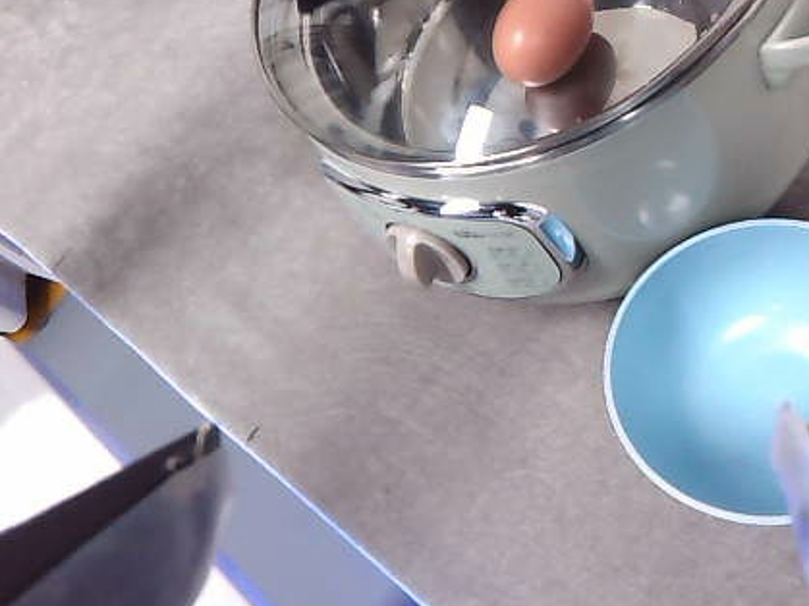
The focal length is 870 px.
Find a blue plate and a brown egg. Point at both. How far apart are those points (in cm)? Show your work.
Blue plate: at (757, 315), depth ≈ 37.6 cm
Brown egg: at (543, 26), depth ≈ 39.6 cm
Difference across the image ≈ 16.0 cm
Depth difference = 39.6 - 37.6 = 2.0 cm
Straight-line distance = sqrt(difference across the image^2 + depth difference^2) = sqrt(16.0^2 + 2.0^2) = 16.1 cm
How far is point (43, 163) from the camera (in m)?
0.623
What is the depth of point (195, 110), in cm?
59.4
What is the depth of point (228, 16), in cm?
62.9
